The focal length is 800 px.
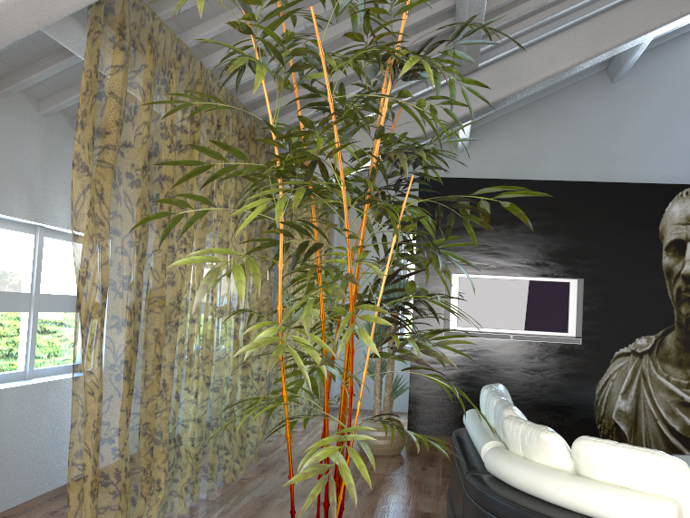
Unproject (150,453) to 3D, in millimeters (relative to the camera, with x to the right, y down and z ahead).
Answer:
(-2619, 2618, 10797)

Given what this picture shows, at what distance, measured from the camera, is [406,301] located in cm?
251

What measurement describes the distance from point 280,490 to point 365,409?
15.2ft

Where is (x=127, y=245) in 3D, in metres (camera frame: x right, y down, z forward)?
(-1.96, -0.12, 7.22)

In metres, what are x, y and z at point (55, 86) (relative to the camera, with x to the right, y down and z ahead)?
(-1.62, -0.96, 4.46)

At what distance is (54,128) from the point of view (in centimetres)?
474

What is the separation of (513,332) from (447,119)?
245cm

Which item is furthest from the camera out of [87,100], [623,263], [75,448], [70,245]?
[87,100]

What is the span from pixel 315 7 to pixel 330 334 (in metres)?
2.64

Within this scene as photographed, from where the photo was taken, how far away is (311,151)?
204 cm

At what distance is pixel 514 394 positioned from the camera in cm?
800

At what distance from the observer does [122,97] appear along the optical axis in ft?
35.5

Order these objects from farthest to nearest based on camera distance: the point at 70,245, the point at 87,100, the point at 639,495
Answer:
the point at 87,100, the point at 70,245, the point at 639,495

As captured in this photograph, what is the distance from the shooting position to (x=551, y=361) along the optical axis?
26.2 ft

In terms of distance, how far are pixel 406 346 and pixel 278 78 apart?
7.74 metres

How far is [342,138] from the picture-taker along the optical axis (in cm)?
239

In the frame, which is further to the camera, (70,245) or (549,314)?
(549,314)

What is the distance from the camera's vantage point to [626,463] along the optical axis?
110 inches

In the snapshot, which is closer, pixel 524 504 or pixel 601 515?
pixel 601 515

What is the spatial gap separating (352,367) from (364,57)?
3.15 feet

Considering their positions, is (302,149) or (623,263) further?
(623,263)

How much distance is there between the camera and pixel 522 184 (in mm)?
8131

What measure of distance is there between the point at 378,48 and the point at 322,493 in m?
3.61
